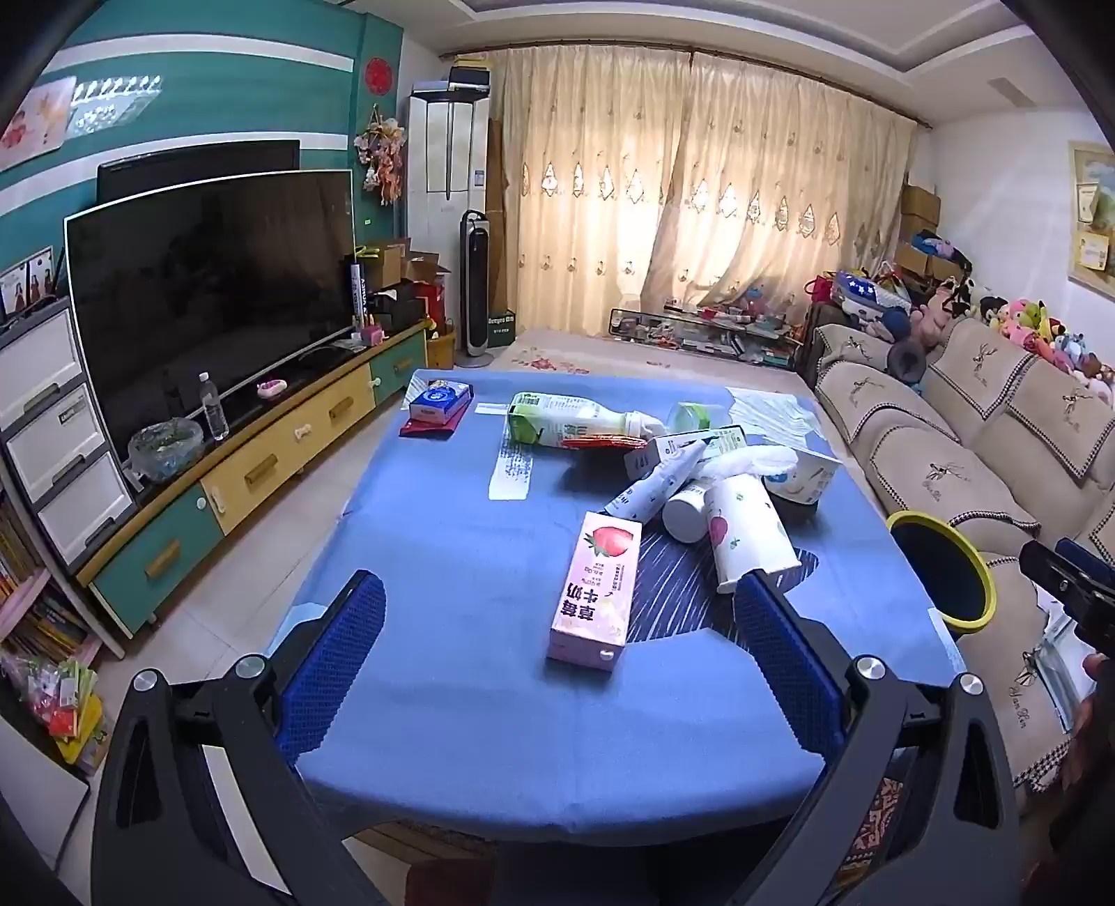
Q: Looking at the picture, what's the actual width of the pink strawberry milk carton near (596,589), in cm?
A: 4.8 cm
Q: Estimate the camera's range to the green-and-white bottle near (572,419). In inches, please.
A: 18.5 in
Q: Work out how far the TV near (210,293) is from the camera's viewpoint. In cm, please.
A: 109.3 cm
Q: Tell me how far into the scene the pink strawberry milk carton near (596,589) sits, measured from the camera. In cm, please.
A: 28.9 cm
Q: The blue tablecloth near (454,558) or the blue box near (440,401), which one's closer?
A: the blue tablecloth
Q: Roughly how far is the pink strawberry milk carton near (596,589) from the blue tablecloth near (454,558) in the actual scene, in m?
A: 0.131 m
